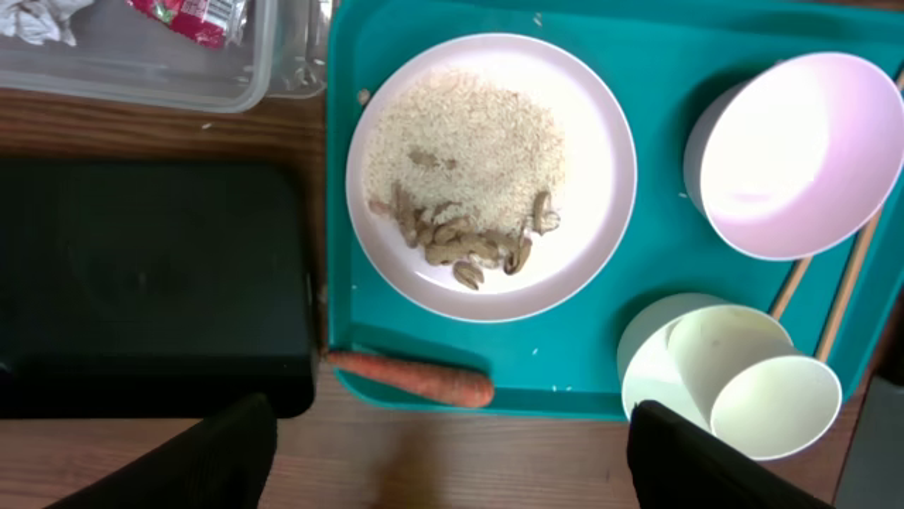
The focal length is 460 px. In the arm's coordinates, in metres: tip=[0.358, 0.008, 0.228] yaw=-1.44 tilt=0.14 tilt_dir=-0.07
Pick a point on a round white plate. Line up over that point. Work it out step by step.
Round white plate: at (516, 61)
Going straight down, the gripper lands at: (444, 203)
Offset right in the picture ≈ 0.043 m
Offset up in the picture ≈ 0.086 m
Picture right, in the arm's axes = (cos(yaw), sin(yaw)) = (cos(-1.44), sin(-1.44)) = (0.130, -0.991)
Picture up, in the arm's axes = (-sin(yaw), cos(yaw)) = (0.991, 0.130)
Move = offset right * picture right + offset up * picture up = 0.043 * (0.130, -0.991) + 0.086 * (0.991, 0.130) = (0.091, -0.031) m
Target = tip + move = (0.358, 0.008) + (0.091, -0.031) = (0.449, -0.023) m
Distance to move = sqrt(0.091^2 + (-0.031)^2) = 0.096 m
Lined up before moving (within 0.02 m)? 0.096 >= 0.02, so no
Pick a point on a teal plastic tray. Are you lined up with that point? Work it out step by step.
Teal plastic tray: at (670, 50)
Going straight down, the gripper lands at: (444, 203)
Offset right in the picture ≈ 0.141 m
Offset up in the picture ≈ 0.095 m
Picture right, in the arm's axes = (cos(yaw), sin(yaw)) = (cos(-1.44), sin(-1.44)) = (0.130, -0.991)
Picture up, in the arm's axes = (-sin(yaw), cos(yaw)) = (0.991, 0.130)
Move = offset right * picture right + offset up * picture up = 0.141 * (0.130, -0.991) + 0.095 * (0.991, 0.130) = (0.112, -0.127) m
Target = tip + move = (0.358, 0.008) + (0.112, -0.127) = (0.470, -0.119) m
Distance to move = sqrt(0.112^2 + (-0.127)^2) = 0.169 m
Lined up (within 0.02 m)? 0.169 >= 0.02, so no
